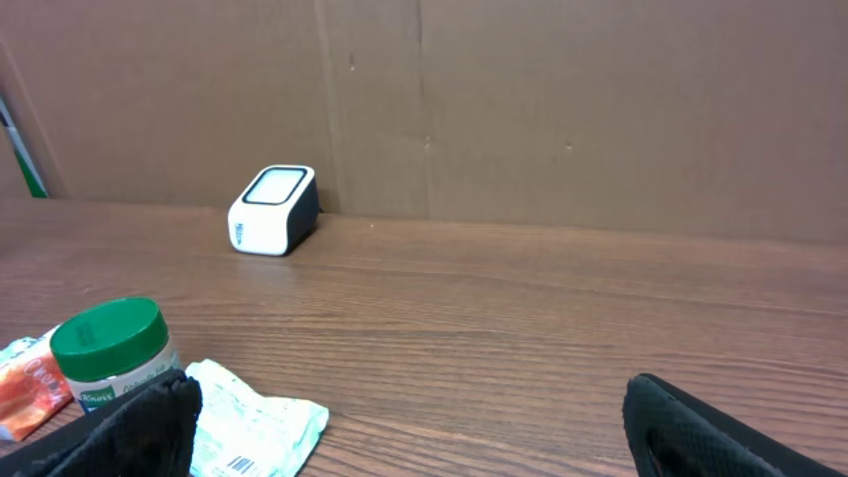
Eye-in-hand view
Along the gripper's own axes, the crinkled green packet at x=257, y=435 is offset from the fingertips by eleven centimetres to the left, eighteen centimetres down and fourteen centimetres forward.
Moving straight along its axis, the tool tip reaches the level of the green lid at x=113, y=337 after fourteen centimetres.
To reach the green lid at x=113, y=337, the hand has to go left.
